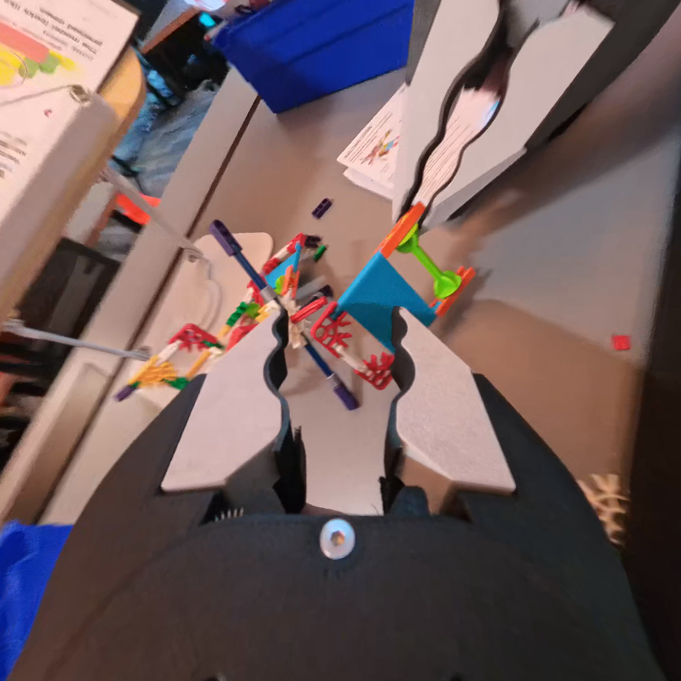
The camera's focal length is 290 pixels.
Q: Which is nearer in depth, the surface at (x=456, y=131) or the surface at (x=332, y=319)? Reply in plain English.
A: Should be the surface at (x=332, y=319).
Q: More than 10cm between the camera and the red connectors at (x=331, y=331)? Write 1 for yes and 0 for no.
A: 1
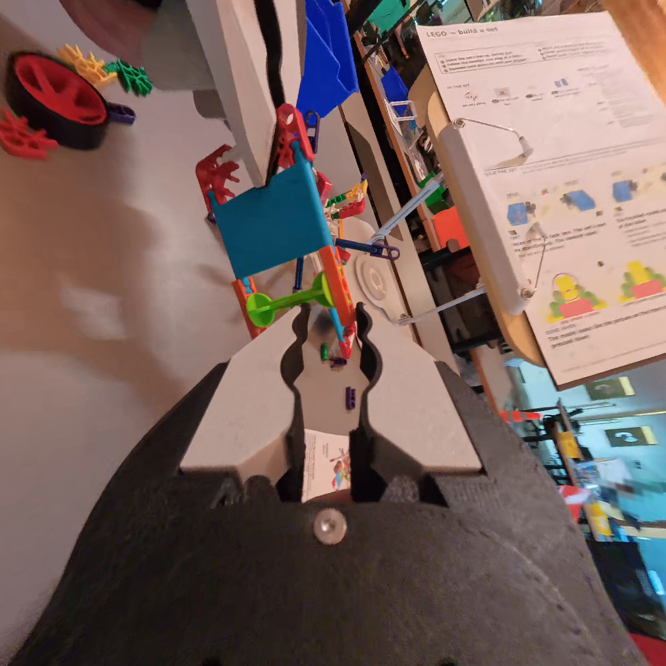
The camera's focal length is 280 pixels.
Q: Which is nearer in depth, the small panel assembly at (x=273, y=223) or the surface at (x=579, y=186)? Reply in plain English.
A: Should be the small panel assembly at (x=273, y=223).
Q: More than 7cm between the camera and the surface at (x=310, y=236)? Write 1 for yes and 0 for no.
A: 1
